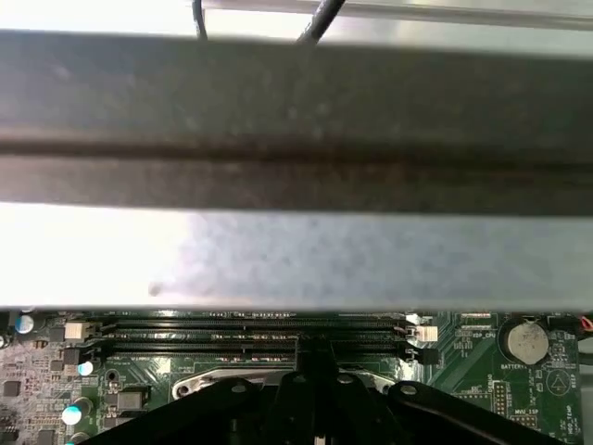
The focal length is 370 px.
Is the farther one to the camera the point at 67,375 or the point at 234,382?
the point at 67,375

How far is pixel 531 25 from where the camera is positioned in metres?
0.224

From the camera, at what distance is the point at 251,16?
0.213m

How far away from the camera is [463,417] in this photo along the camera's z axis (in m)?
0.092

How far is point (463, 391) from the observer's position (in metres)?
0.175

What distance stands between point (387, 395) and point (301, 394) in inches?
1.04

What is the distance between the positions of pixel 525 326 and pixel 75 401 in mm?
211

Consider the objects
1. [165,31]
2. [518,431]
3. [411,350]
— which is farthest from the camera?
[165,31]

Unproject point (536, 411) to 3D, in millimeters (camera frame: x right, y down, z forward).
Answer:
(118, 88, 176)

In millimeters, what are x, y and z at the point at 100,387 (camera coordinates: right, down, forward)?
(-88, 72, 165)

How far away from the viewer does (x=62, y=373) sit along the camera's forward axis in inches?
6.50

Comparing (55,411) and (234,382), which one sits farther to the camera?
(55,411)

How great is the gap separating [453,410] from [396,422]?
2.2 cm

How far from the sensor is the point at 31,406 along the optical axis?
0.163 metres

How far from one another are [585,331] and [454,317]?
0.181 feet

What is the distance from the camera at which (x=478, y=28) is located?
222mm

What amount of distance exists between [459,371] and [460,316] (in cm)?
2.6

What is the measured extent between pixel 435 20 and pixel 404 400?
21.8 cm

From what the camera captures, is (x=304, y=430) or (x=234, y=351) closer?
(x=304, y=430)

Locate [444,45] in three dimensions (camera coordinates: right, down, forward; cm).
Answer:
(9.1, -11.2, 22.2)

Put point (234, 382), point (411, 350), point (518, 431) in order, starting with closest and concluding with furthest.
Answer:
point (518, 431) → point (234, 382) → point (411, 350)

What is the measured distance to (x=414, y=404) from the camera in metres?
0.101

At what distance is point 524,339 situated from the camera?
0.568 ft
